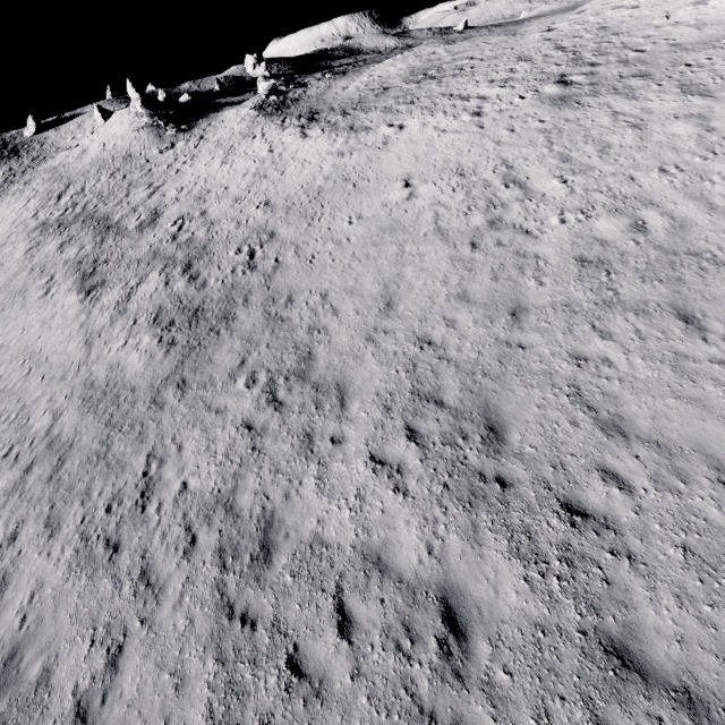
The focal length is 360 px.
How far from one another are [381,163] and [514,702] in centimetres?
2204

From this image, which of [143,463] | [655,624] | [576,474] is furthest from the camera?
[143,463]

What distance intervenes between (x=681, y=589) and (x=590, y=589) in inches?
51.9

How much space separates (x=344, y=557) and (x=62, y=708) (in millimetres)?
5781

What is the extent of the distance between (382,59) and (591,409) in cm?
8267

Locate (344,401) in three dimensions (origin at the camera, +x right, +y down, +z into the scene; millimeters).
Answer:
(-498, 1108, 10273)

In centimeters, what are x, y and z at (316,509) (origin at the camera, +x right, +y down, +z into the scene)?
(-105, 336, 831)

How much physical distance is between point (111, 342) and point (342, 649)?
48.5ft

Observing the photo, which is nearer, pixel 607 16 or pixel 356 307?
pixel 356 307

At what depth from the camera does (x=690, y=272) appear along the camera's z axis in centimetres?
1020

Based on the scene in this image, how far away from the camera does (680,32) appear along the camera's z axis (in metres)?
18.8

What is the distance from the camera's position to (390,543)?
742cm

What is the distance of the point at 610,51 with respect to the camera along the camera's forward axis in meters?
20.3

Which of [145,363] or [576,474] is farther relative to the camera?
[145,363]

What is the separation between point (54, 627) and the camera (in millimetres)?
7836

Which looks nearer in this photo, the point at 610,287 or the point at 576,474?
the point at 576,474

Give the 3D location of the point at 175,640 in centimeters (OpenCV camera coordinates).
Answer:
(-366, 543, 708)

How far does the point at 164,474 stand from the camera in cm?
1008

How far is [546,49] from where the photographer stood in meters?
23.8

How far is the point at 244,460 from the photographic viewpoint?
9703 mm

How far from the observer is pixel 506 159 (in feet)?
55.4

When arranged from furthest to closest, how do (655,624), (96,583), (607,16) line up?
(607,16)
(96,583)
(655,624)

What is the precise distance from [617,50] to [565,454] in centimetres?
2477
